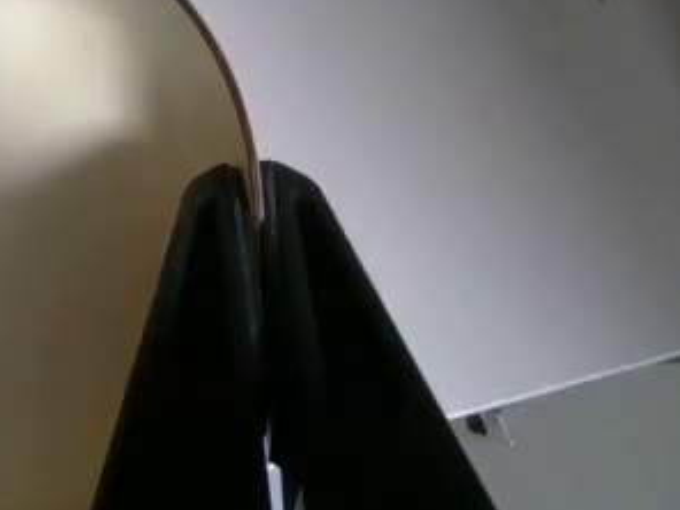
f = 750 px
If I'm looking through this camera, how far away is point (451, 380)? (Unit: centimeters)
approx. 19.1 cm
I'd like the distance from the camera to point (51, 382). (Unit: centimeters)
approx. 14.6 cm
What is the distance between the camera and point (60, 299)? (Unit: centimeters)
approx. 14.7 cm
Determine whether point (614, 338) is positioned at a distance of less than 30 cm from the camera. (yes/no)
yes
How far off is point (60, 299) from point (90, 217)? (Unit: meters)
approx. 0.018 m
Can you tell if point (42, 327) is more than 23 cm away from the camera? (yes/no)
no
